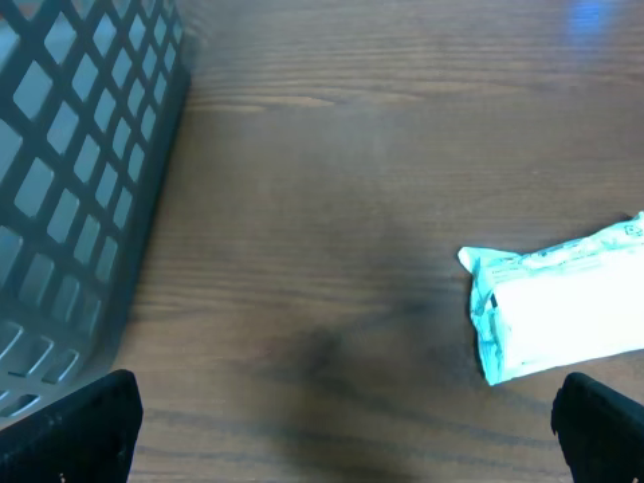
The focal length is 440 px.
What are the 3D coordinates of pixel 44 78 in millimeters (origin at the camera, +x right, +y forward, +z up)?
(-125, 202, 74)

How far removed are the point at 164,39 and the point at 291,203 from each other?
157 millimetres

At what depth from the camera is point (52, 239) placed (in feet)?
0.694

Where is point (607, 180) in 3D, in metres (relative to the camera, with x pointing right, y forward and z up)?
(0.199, 0.291, 0.043)

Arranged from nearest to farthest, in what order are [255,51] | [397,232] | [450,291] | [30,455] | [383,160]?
[30,455], [450,291], [397,232], [383,160], [255,51]

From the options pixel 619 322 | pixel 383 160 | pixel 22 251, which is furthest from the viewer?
pixel 383 160

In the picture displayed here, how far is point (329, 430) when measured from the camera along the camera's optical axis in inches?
9.52

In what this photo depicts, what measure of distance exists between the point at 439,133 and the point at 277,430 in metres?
0.239

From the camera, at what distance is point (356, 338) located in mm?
265

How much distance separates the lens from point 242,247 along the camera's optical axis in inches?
12.20

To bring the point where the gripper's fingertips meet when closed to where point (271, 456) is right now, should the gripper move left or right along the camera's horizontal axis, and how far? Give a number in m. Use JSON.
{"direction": "left", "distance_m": 0.032}

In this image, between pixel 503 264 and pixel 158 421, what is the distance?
22.1 centimetres

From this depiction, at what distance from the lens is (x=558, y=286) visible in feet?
0.768

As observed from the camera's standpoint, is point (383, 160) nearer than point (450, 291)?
No

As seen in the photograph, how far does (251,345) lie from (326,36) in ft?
0.983

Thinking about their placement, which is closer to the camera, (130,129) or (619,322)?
(619,322)

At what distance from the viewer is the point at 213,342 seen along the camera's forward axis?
0.278 metres

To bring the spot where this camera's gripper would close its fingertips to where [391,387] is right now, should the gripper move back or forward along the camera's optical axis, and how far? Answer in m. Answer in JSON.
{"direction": "forward", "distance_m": 0.152}

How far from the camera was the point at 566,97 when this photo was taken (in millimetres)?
333

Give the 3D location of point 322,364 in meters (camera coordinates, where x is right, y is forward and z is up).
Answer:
(0.001, 0.260, -0.073)

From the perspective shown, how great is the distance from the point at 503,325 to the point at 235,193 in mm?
210

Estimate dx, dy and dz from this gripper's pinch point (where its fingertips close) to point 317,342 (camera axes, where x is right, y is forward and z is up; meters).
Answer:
(-0.007, 0.172, -0.028)

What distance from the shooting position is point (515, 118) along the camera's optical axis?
0.330 meters

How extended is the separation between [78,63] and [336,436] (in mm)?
238

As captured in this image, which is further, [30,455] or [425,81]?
[425,81]

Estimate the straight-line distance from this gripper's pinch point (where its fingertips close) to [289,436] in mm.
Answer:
168

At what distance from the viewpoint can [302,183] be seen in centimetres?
33.0
